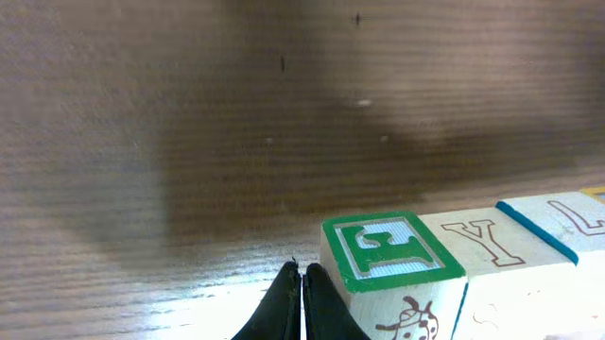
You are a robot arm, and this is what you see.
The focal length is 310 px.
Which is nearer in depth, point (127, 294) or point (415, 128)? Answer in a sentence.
It looks like point (127, 294) is nearer.
